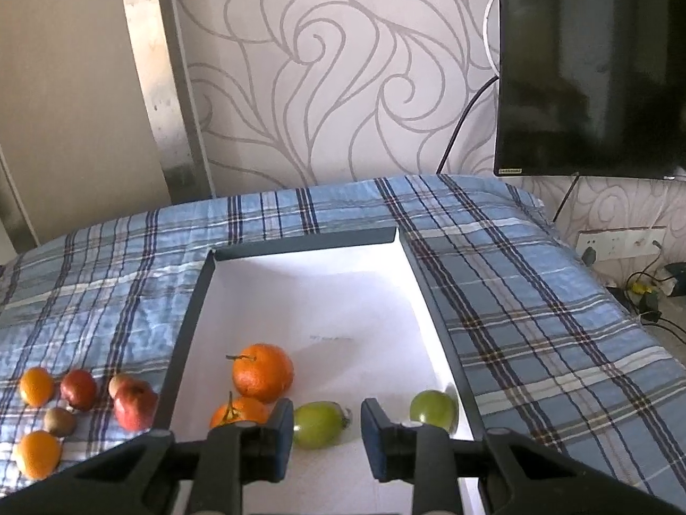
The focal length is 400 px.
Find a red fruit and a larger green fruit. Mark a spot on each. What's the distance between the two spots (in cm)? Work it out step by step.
Red fruit: pixel (136, 400), depth ≈ 23.3 cm
Larger green fruit: pixel (319, 422), depth ≈ 21.2 cm
Gap across the image ≈ 12.0 cm
Depth gap = 23.3 − 21.2 = 2.1 cm
Distance = √(gap across the image² + depth gap²) = √(12.0² + 2.1²) = 12.2 cm
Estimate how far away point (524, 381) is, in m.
0.244
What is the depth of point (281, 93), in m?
0.522
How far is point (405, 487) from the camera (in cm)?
19.8
